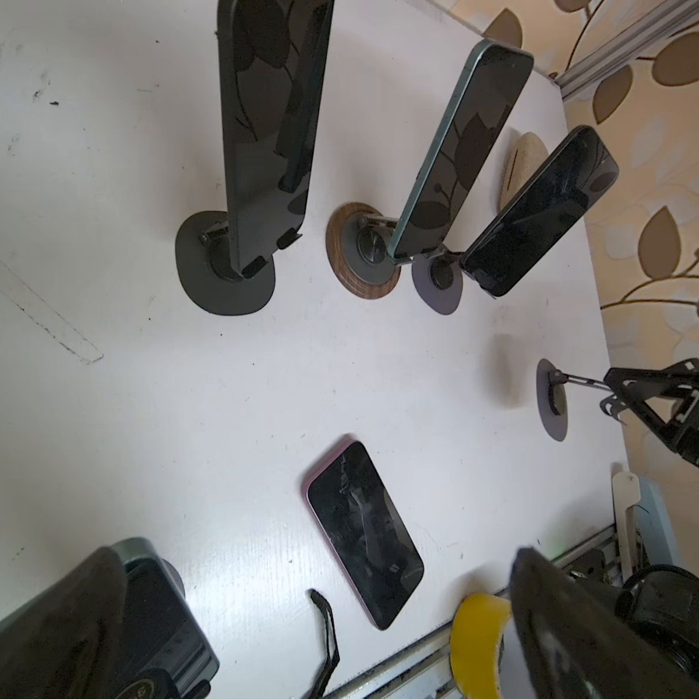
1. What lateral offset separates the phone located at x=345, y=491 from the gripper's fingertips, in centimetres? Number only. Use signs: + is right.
2.3
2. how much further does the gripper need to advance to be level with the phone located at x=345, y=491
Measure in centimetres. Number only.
18.1
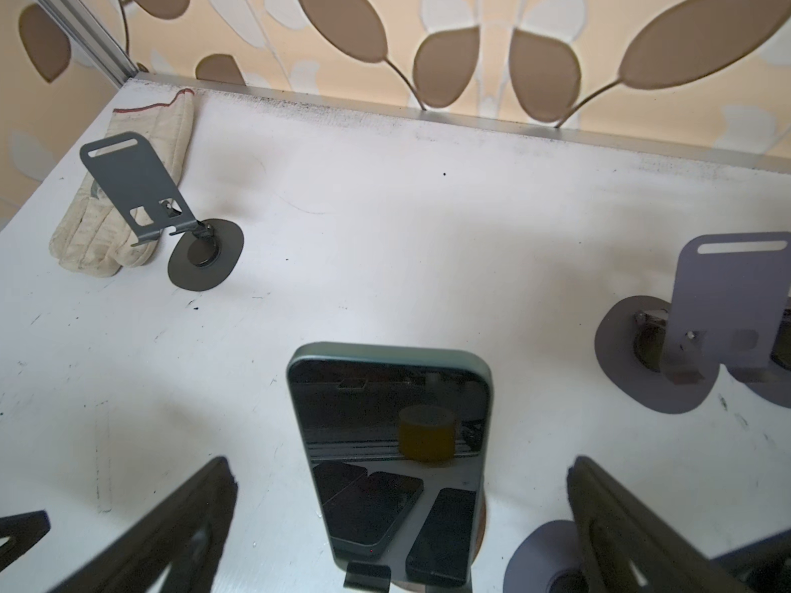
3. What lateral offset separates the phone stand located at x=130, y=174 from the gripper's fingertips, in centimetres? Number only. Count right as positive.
-22.9
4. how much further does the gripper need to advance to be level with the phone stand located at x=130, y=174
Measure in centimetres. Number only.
23.1
